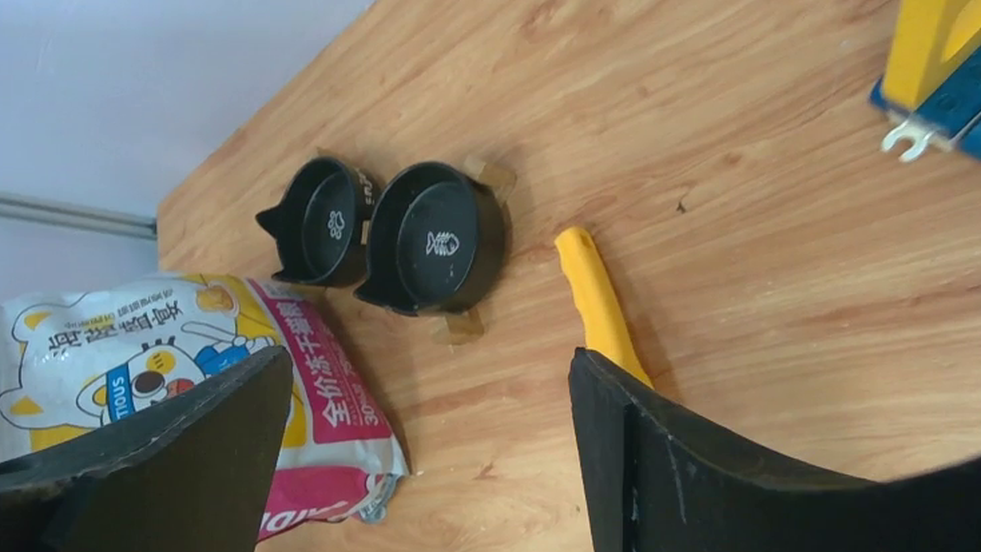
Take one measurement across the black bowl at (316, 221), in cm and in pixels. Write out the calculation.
Real size ~ 13.2 cm
Edges: (304, 284), (323, 156)
Size in pixels = sqrt((323 - 304)**2 + (284 - 156)**2) = 129 px
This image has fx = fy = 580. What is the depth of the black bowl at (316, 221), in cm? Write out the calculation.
Distance from the camera = focal length * real size / size in pixels = 580 * 13.2 / 129 = 59.3 cm
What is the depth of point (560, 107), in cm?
45.4
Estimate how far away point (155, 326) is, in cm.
51.1
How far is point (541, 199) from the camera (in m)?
0.457
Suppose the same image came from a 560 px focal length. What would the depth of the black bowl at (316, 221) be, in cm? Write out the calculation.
Distance from the camera = focal length * real size / size in pixels = 560 * 13.2 / 129 = 57.3 cm
